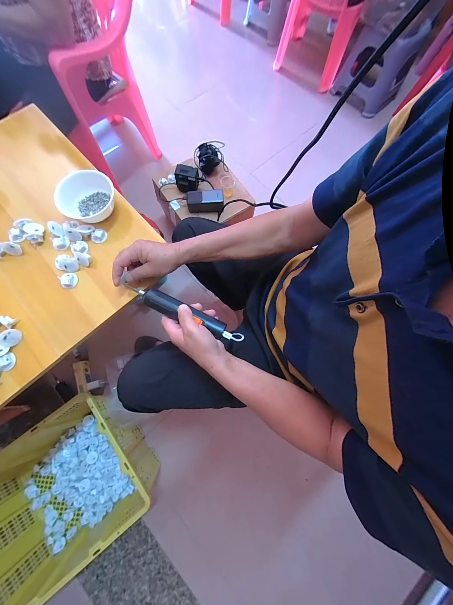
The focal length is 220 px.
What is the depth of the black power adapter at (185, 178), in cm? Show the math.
Endpoints: (184, 164), (184, 193)
Real size: about 10.4 cm
Size in the image = 193 - 164 = 29 px
Depth = focal length * real size / size in the image = 220 * 10.4 / 29 = 78.9 cm
